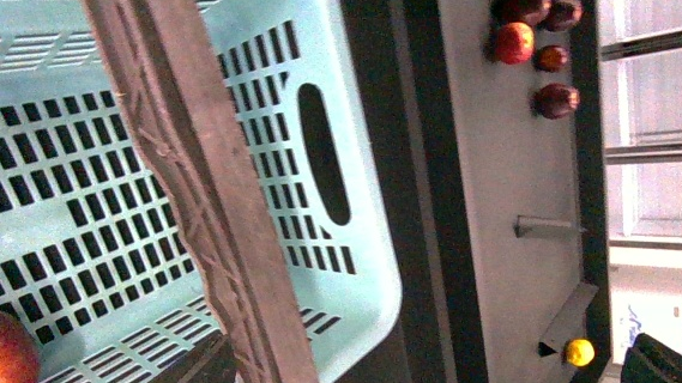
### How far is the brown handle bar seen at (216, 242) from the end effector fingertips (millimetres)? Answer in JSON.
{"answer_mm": 75}

